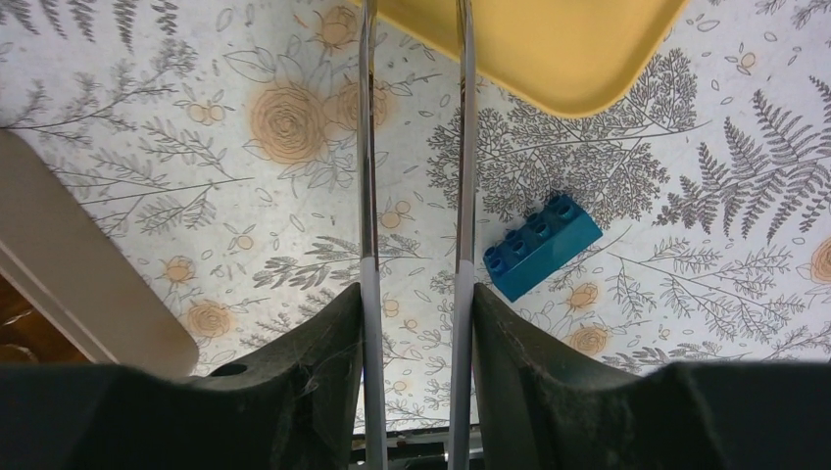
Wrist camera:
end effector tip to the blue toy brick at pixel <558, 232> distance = 11.3 centimetres
